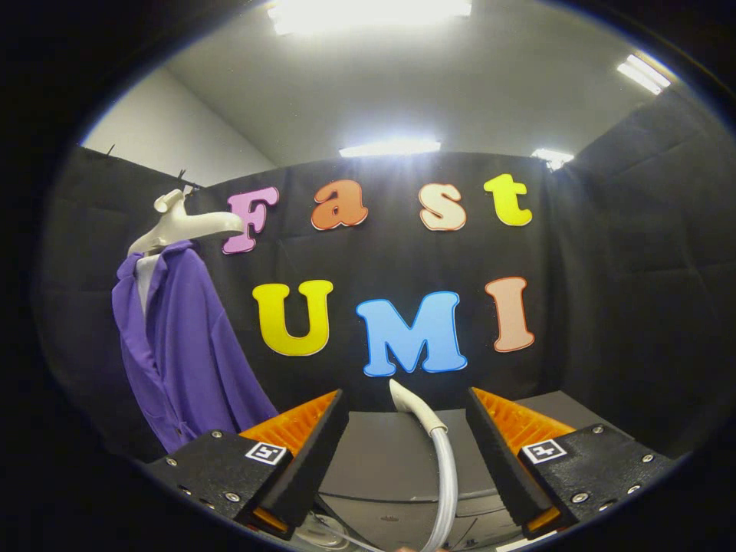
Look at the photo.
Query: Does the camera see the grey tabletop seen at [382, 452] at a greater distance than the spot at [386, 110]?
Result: No.
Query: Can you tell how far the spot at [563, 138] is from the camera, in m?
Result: Maybe 2.020m.
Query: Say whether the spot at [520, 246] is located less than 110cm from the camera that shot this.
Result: Yes.
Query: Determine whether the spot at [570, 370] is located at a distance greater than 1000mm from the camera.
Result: No.
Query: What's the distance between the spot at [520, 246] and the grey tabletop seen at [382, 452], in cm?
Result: About 87.9cm apart.
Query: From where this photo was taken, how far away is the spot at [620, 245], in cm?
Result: Looks like 46.5cm.
